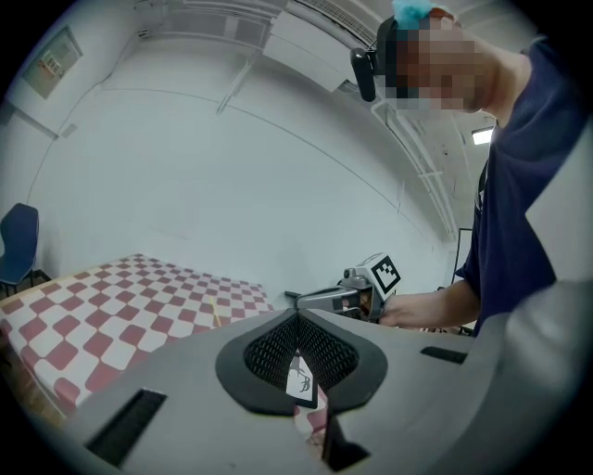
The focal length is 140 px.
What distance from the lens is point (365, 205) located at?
61.02 inches

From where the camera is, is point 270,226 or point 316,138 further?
point 316,138

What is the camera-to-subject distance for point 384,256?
0.723ft

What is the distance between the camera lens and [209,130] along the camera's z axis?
2.750 feet

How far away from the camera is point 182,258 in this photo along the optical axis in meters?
0.839

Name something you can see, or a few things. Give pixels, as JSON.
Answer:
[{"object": "stick", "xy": [215, 312]}]

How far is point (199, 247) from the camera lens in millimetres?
892

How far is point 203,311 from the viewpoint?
49.3 centimetres

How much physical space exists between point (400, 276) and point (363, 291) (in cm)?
7.5

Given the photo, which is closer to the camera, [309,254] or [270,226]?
[270,226]

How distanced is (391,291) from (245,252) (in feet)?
3.285

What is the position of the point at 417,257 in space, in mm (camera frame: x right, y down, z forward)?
(2482, 389, 2337)

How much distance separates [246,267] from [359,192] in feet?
4.714

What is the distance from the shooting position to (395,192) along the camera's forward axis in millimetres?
1837

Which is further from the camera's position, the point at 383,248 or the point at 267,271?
the point at 383,248

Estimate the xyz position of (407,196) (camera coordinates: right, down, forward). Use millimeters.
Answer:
(1934, -742, 2019)

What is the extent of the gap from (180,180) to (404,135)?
2358mm

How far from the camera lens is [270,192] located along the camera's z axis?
3.559 feet
